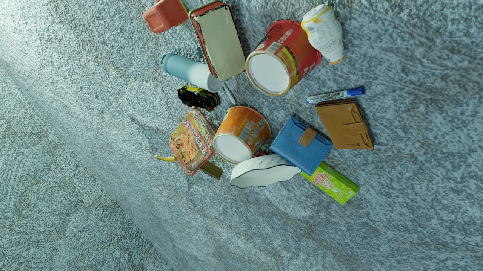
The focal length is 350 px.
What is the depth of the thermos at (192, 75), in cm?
95.9
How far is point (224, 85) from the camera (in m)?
0.957
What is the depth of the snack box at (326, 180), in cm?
96.7
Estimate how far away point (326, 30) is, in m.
0.623
